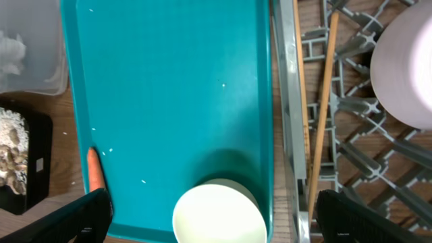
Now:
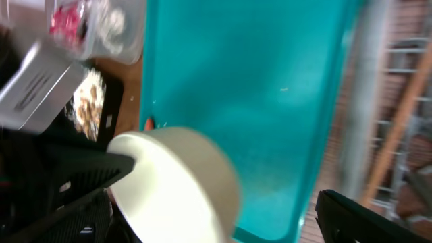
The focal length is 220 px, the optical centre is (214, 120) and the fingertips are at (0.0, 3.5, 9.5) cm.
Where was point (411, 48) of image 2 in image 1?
[320, 38]
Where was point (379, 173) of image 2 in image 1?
[319, 152]
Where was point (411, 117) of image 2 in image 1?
[332, 96]
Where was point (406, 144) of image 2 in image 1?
[331, 120]
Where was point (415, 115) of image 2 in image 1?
[335, 94]
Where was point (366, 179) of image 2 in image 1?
[310, 159]
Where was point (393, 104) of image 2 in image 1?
[316, 89]
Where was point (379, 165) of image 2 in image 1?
[317, 144]
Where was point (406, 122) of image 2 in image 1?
[329, 100]
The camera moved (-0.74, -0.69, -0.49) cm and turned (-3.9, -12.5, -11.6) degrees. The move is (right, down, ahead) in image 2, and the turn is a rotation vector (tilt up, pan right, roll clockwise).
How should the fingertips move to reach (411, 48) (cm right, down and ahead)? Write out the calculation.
Match in image 1: (320, 38)
Lens distortion: small
With the camera's turn undone = (320, 38) rotated by (3.9, 12.5, 11.6) degrees = (411, 39)
Shift in y = 39 - 48 = -9 px, too small to triangulate
Estimated depth ≈ 20.9 cm
Right of the camera ≈ 19.0 cm
Down from the camera ≈ -6.9 cm
From the fingertips = (right, down, depth) - fingertips = (19.0, -6.9, 20.9) - (0.0, 3.5, 9.5) = (19.0, -10.4, 11.4) cm
If I closed now, would that point be between the fingertips? no
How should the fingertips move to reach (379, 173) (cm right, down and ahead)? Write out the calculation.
Match in image 1: (319, 152)
Lens distortion: small
With the camera's turn undone = (319, 152) rotated by (3.9, 12.5, 11.6) degrees = (375, 168)
Shift in y = 168 - 173 = -5 px, too small to triangulate
Estimated depth ≈ 22.2 cm
Right of the camera ≈ 16.9 cm
Down from the camera ≈ 5.4 cm
From the fingertips = (right, down, depth) - fingertips = (16.9, 5.4, 22.2) - (0.0, 3.5, 9.5) = (16.9, 1.9, 12.7) cm
If I closed now, would that point be between the fingertips? no
